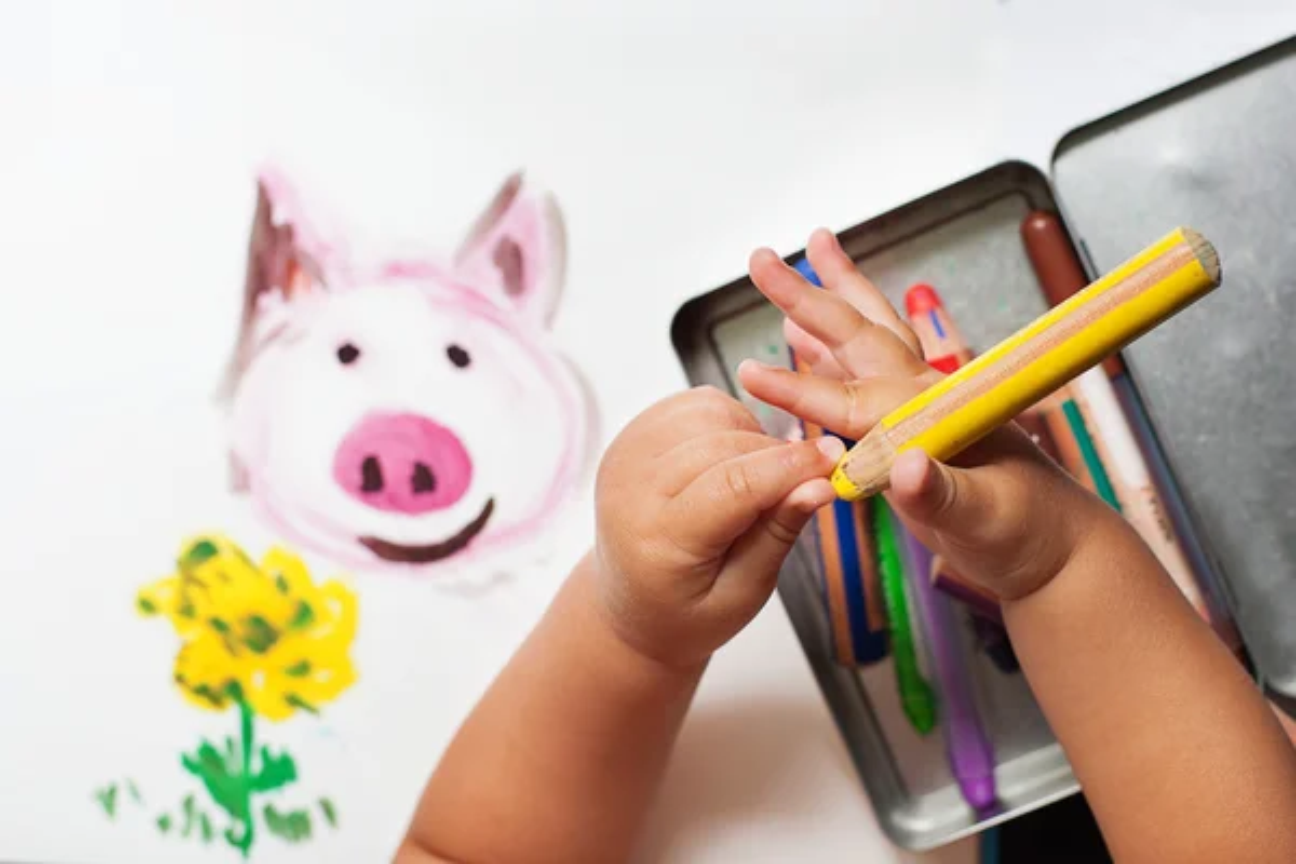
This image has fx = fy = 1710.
(1) Which is farther away in this picture, the yellow crayon seen at (1035, 359) or the purple crayon seen at (951, 683)?
Solution: purple crayon
(2) depth from camera for the red crayon seen at (936, 329)
Measure in cm. Digits only.
Solution: 51.7
(3) Which one is deeper in the image, the blue crayon seen at (849, 567) or point (1176, 737)?
Solution: blue crayon seen at (849, 567)
(4) So how far away from us is point (96, 255) in this picture? Measure in cm. Digits only.
Solution: 54.9
(5) Let me check the distance from the red crayon seen at (936, 329) to the blue crayon seen at (849, 567). Measure in cm. Digits only.
Solution: 7.6
(6) If I'm looking through this camera, how far away is point (437, 463)? Measure in cm. Digits only.
Solution: 53.0
(7) Range to point (575, 318)? Measure in cm. Digits only.
Solution: 53.3
